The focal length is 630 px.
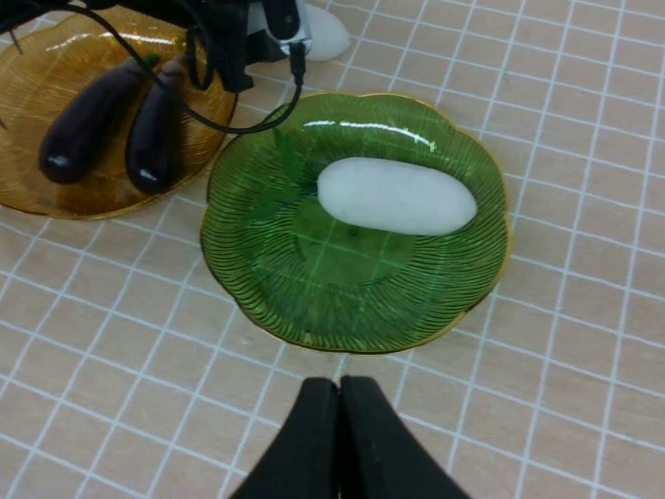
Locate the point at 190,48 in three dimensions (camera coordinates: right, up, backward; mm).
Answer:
(-123, 174, -545)

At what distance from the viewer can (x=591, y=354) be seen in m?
0.48

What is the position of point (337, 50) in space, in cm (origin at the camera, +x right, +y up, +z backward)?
(0.5, 19.2, -61.0)

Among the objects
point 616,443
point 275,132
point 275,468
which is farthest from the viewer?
point 275,132

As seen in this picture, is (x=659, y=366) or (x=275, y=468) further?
(x=659, y=366)

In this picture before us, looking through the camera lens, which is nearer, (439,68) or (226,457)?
(226,457)

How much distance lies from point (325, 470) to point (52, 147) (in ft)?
1.71

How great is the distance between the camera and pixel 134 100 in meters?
0.59

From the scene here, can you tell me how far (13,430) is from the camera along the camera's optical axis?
46.2 centimetres

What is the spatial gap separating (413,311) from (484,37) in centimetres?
30.6

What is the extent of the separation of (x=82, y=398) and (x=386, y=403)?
1.415ft

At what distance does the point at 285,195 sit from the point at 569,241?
0.791 ft

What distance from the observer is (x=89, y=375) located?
0.48 meters

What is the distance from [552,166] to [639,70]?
5.74 inches

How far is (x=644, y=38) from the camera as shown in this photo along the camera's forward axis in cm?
62.6

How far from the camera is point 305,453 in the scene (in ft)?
0.28

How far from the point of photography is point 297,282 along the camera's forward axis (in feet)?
1.68

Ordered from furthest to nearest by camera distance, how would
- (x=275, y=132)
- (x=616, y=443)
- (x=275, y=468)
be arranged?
(x=275, y=132) > (x=616, y=443) > (x=275, y=468)

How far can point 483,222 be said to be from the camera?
1.674ft

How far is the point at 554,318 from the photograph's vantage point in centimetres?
49.4

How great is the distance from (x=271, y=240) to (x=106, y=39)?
27.6 centimetres

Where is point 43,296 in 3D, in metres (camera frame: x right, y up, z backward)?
(-0.238, -0.039, -0.513)
